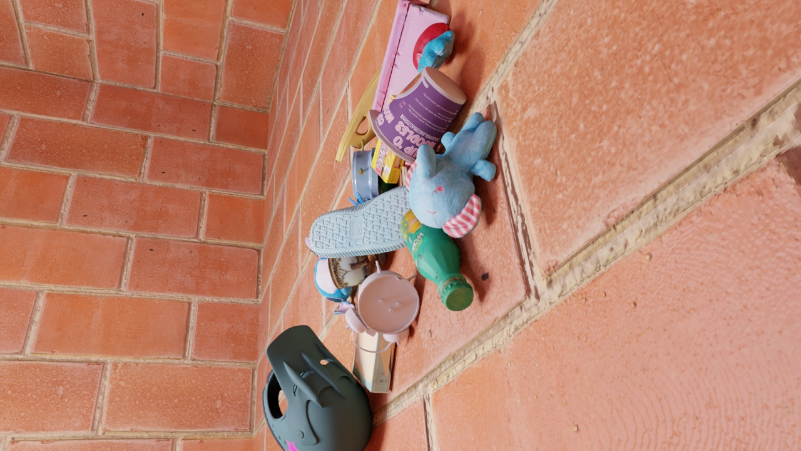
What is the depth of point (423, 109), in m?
0.86
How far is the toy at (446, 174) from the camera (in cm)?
82.9
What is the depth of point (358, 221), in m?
1.01
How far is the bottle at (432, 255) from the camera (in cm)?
86.3
